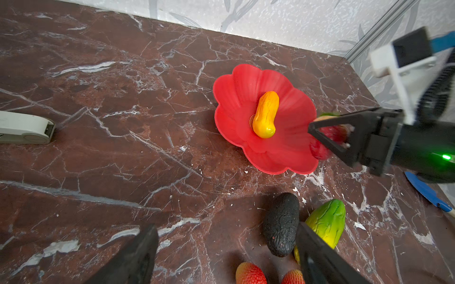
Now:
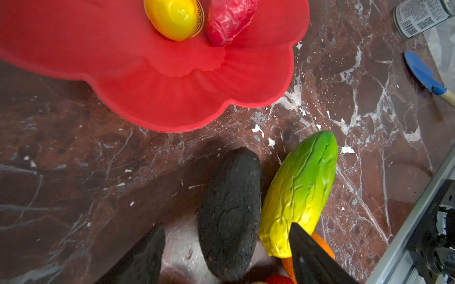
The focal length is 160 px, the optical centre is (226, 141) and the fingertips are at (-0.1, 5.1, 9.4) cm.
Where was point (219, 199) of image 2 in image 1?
[279, 210]
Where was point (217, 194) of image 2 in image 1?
[278, 208]
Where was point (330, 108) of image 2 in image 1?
[344, 192]
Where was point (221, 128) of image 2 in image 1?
[276, 183]
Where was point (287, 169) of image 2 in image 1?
[313, 215]
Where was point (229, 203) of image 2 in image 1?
[284, 213]
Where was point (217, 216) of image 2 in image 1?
[279, 217]
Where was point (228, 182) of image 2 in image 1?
[284, 204]
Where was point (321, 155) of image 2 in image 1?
[335, 210]
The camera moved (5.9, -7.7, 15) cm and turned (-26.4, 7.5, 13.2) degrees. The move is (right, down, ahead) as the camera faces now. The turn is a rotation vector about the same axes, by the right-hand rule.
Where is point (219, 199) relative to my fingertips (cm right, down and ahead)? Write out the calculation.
Match in image 1: (279, 210)
Lens distortion: small
Corrected for the turn = (279, 210) rotated by (26.4, -7.5, -13.2) degrees = (259, 122)
Disparity in y = 122 − 199 = -77 px
Pixels from centre = 122 − 141 = -19 px
Depth = (focal length × move down − pixels from centre × move ahead) ÷ disparity = (160 × (-7.7) − (-19) × 15) ÷ (-77) = (-1232 − (-285)) ÷ (-77) = -947 ÷ (-77) = 12.3 cm
Right of the camera ≈ -0.6 cm
Down from the camera ≈ 4.2 cm
From the fingertips = (right, down, depth) − fingertips = (-0.6, 4.2, 12.3) − (-0.1, 5.1, 9.4) = (-0.5, -0.9, 2.9) cm
Would closing now pinch that exact spot? no
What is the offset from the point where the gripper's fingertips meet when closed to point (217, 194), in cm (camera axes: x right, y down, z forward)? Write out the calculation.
Match in image 1: (278, 208)
Lens distortion: small
Corrected for the turn = (278, 208) rotated by (26.4, -7.5, -13.2) degrees = (257, 121)
Disparity in y = 121 − 194 = -73 px
Pixels from centre = 121 − 141 = -20 px
Depth = (focal length × move down − pixels from centre × move ahead) ÷ disparity = (160 × (-7.7) − (-20) × 15) ÷ (-73) = (-1232 − (-300)) ÷ (-73) = -932 ÷ (-73) = 12.8 cm
Right of the camera ≈ -0.7 cm
Down from the camera ≈ 3.9 cm
From the fingertips = (right, down, depth) − fingertips = (-0.7, 3.9, 12.8) − (-0.1, 5.1, 9.4) = (-0.6, -1.2, 3.4) cm
Would closing now pinch that exact spot? no
